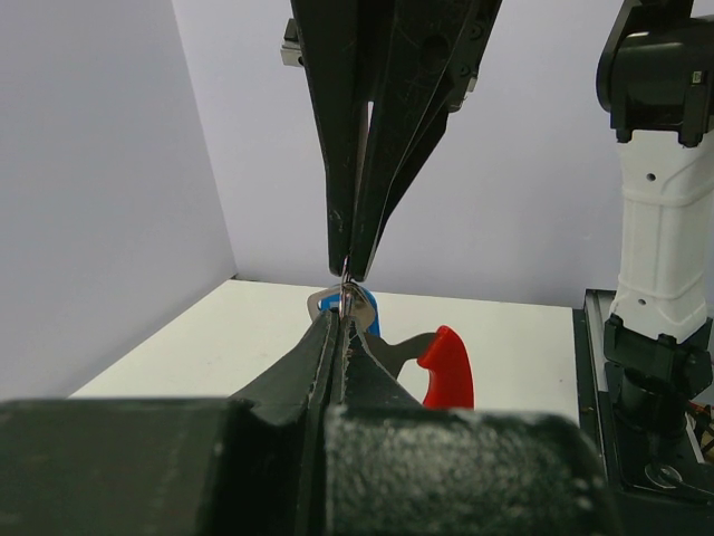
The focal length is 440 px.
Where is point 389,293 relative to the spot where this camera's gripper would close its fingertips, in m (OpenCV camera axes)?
(0.078, 0.024, 0.757)

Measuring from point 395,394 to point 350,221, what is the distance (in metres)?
0.080

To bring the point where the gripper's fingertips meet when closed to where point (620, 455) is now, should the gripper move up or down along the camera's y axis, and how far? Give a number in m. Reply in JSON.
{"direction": "down", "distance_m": 0.172}

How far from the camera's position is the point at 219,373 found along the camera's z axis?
0.674m

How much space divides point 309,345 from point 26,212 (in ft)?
2.200

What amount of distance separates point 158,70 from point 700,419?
3.161 ft

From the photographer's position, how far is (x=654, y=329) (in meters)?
0.404

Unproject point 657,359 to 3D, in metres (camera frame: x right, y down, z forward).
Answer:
(0.287, 0.081, 0.410)

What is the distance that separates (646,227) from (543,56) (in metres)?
0.383

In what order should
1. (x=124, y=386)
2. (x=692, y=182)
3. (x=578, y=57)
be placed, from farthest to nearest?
(x=124, y=386)
(x=578, y=57)
(x=692, y=182)

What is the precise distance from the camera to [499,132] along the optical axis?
0.699 meters

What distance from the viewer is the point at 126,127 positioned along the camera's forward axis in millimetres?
738

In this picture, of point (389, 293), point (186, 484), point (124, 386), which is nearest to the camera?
point (186, 484)

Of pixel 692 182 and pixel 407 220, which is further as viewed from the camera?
pixel 407 220

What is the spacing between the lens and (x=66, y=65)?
0.635 meters

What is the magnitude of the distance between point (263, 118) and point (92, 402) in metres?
0.882

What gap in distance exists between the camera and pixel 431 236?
820 millimetres

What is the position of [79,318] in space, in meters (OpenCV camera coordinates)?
(-0.434, 0.072, 0.686)

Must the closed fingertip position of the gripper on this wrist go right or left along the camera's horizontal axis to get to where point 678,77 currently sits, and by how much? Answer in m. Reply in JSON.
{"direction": "right", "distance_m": 0.229}

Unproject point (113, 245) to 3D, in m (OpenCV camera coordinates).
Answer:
(-0.406, -0.047, 0.733)

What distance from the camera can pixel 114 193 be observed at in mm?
727

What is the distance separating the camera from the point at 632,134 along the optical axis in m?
0.343

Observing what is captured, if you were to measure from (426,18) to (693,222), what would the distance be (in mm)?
351

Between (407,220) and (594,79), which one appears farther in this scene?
(407,220)

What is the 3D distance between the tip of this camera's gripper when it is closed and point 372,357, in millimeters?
47

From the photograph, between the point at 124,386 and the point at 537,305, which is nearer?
the point at 124,386

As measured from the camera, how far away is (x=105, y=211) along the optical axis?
71.5 cm
